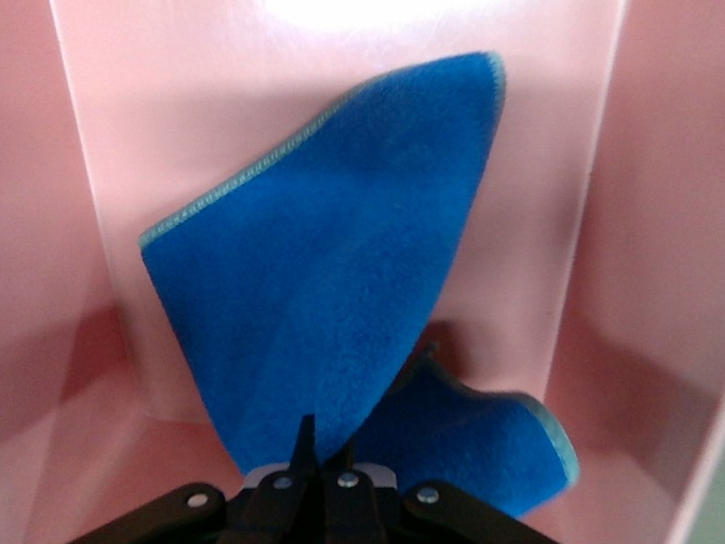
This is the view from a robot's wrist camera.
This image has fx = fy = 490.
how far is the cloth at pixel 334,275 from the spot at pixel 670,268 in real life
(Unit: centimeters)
They're about 11 centimeters apart.

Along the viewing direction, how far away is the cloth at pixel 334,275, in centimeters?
Looks like 17 centimeters.

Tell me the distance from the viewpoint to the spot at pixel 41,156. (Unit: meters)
About 0.19 meters.

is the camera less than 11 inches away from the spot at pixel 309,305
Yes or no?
yes

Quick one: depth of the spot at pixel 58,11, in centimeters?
Depth: 19 centimeters.

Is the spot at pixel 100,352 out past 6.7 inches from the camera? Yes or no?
yes

